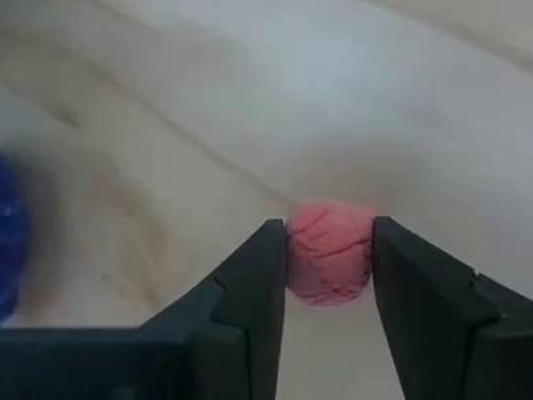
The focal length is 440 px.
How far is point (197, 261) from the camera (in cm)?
12.8
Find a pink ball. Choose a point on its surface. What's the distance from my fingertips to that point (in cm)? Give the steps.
Where the fingertips would meet: at (329, 234), depth ≈ 10.9 cm
Pink ball: at (328, 225), depth ≈ 10.1 cm
Forward = object depth - fingertip depth = 10.1 - 10.9 = -0.8 cm
Right of the fingertips ≈ -0.1 cm
Down from the fingertips ≈ -0.3 cm
Total distance = sqrt(forward^2 + right^2 + down^2) = sqrt((-0.8)^2 + (-0.1)^2 + (-0.3)^2) = 0.9 cm
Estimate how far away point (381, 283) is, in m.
0.094
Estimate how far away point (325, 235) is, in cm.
10.0
